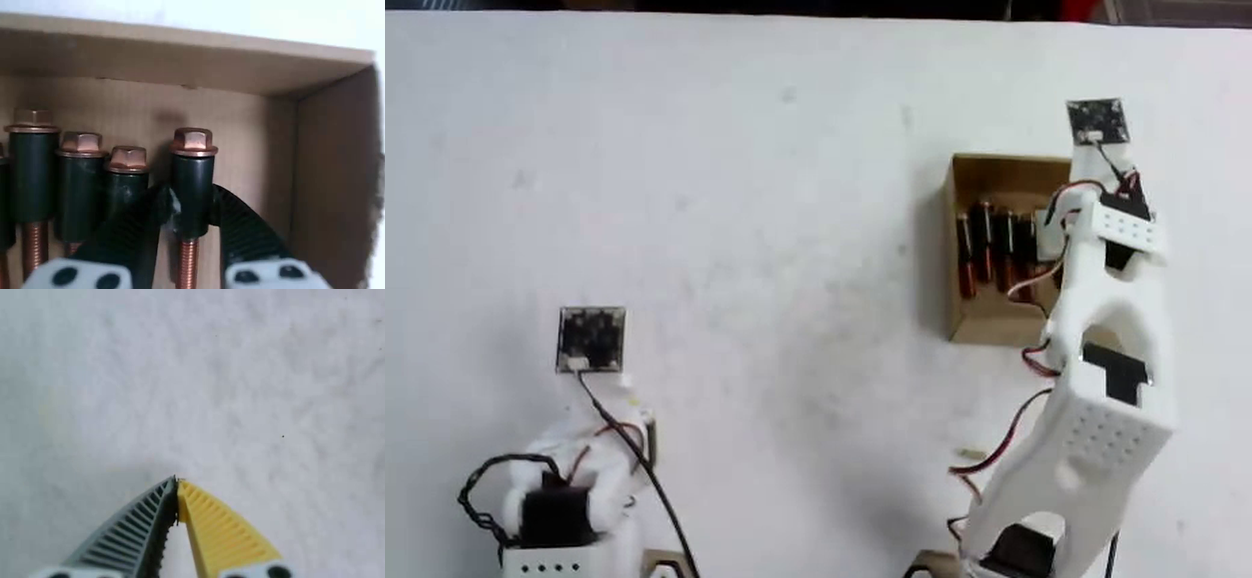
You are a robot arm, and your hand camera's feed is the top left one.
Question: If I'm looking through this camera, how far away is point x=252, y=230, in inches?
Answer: 3.7in

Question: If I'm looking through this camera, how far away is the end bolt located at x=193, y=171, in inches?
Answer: 4.1in

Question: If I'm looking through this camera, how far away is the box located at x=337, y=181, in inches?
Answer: 3.9in

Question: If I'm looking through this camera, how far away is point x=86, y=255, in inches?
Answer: 3.2in

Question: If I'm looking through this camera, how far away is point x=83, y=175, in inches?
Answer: 4.0in

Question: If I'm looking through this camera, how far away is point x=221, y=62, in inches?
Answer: 3.6in

